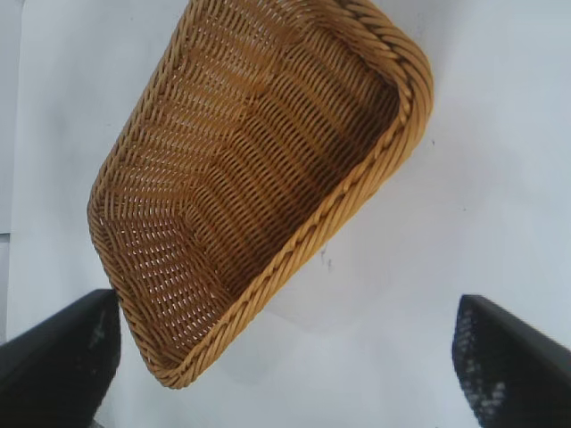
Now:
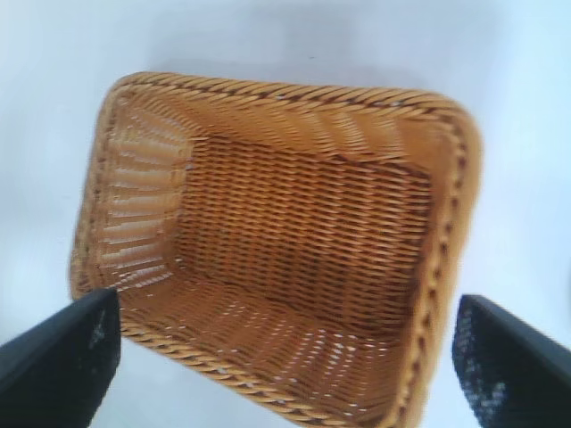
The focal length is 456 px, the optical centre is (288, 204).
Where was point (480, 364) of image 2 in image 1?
on the gripper
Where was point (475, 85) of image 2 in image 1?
out of view
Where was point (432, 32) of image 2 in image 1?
out of view
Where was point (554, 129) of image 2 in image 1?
out of view
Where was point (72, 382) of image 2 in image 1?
on the gripper
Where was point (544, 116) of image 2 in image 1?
out of view
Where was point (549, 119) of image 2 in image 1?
out of view
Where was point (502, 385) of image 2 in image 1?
on the gripper
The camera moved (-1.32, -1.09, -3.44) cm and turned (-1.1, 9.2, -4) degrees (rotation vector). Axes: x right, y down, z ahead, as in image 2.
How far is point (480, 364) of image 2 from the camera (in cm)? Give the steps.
Match in image 1: it moves with the camera, so can't triangulate
Depth ≈ 10.8 cm
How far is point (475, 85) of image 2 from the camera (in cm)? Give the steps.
Match in image 1: out of view, so can't triangulate
Depth ≈ 30.7 cm
